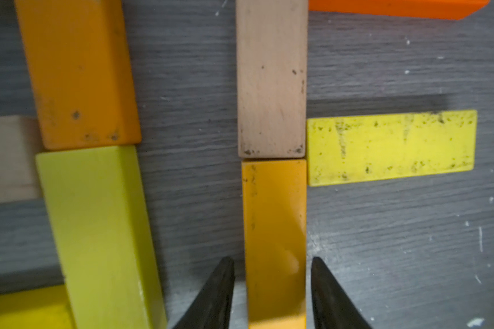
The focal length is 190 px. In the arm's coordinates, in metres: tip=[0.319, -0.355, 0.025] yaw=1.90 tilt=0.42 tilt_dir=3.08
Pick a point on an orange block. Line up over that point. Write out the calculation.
Orange block: at (274, 233)
Going straight down, the gripper lands at: (267, 269)
Error right in the image ≈ 0.001 m
Error up in the image ≈ 0.022 m
Image right, in the arm's axes = (cos(yaw), sin(yaw)) = (cos(1.90), sin(1.90)) = (-0.323, 0.946)
Image up, in the arm's axes = (-sin(yaw), cos(yaw)) = (-0.946, -0.323)
Move = error right · image right + error up · image up = 0.001 · (-0.323, 0.946) + 0.022 · (-0.946, -0.323) = (-0.021, -0.006) m
Goal = tip + move = (0.319, -0.355) + (-0.021, -0.006) = (0.298, -0.361) m
Distance to move = √((-0.021)² + (-0.006)²) = 0.022 m
Already lined up (within 0.02 m)? 0.022 ≥ 0.02, so no
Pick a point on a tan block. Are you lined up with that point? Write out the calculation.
Tan block: at (271, 76)
Going straight down, the gripper lands at: (267, 269)
Error right in the image ≈ 0.000 m
Error up in the image ≈ 0.084 m
Image right, in the arm's axes = (cos(yaw), sin(yaw)) = (cos(1.90), sin(1.90)) = (-0.323, 0.946)
Image up, in the arm's axes = (-sin(yaw), cos(yaw)) = (-0.946, -0.323)
Move = error right · image right + error up · image up = 0.000 · (-0.323, 0.946) + 0.084 · (-0.946, -0.323) = (-0.079, -0.027) m
Goal = tip + move = (0.319, -0.355) + (-0.079, -0.027) = (0.240, -0.382) m
Distance to move = √((-0.079)² + (-0.027)²) = 0.083 m
Lined up (within 0.02 m)? 0.083 ≥ 0.02, so no
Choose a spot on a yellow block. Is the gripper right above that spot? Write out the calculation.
Yellow block: at (390, 147)
Going straight down, the gripper lands at: (267, 269)
Error right in the image ≈ 0.057 m
Error up in the image ≈ 0.056 m
Image right, in the arm's axes = (cos(yaw), sin(yaw)) = (cos(1.90), sin(1.90)) = (-0.323, 0.946)
Image up, in the arm's axes = (-sin(yaw), cos(yaw)) = (-0.946, -0.323)
Move = error right · image right + error up · image up = 0.057 · (-0.323, 0.946) + 0.056 · (-0.946, -0.323) = (-0.071, 0.036) m
Goal = tip + move = (0.319, -0.355) + (-0.071, 0.036) = (0.248, -0.319) m
Distance to move = √((-0.071)² + 0.036²) = 0.080 m
Lined up (within 0.02 m)? 0.080 ≥ 0.02, so no
